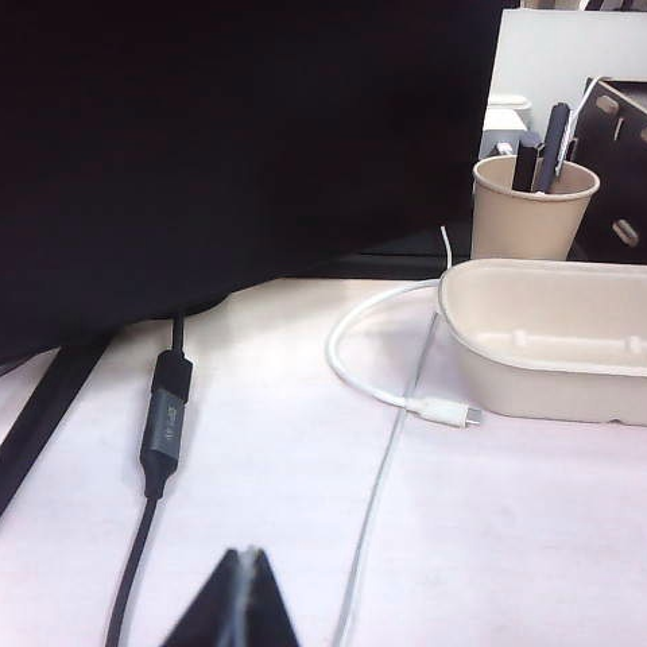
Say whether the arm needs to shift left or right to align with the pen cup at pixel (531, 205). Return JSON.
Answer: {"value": "right"}
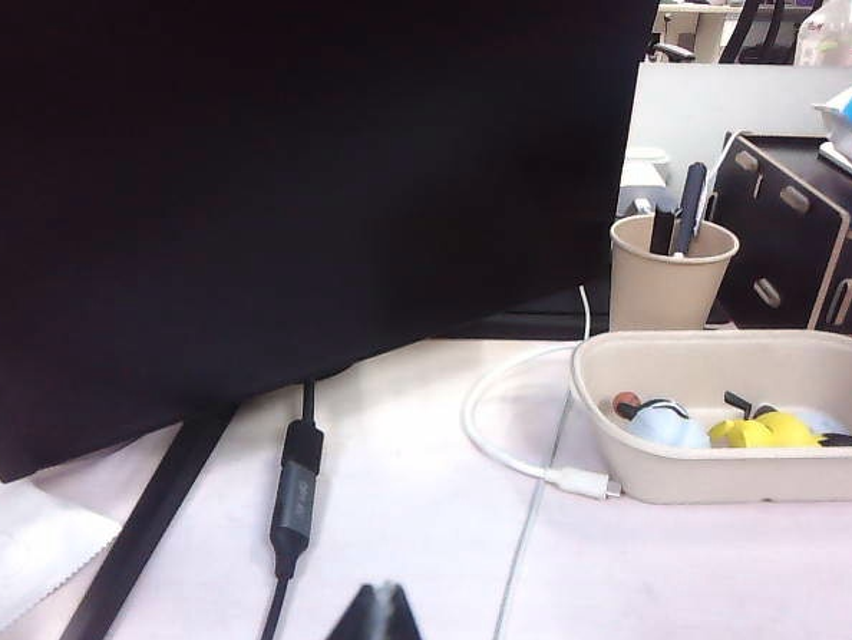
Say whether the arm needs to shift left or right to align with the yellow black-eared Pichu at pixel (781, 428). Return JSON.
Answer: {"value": "right"}
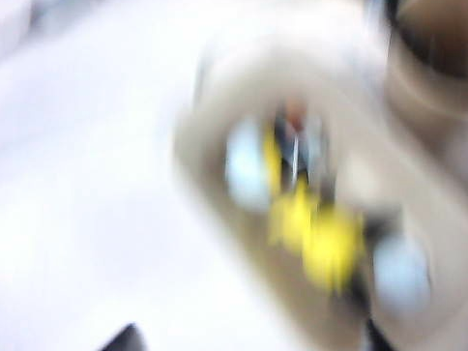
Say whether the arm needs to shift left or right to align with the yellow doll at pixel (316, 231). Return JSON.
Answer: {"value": "right"}
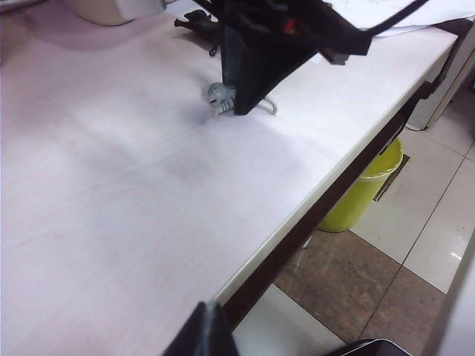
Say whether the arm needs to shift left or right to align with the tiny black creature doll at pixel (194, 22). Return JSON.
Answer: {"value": "left"}
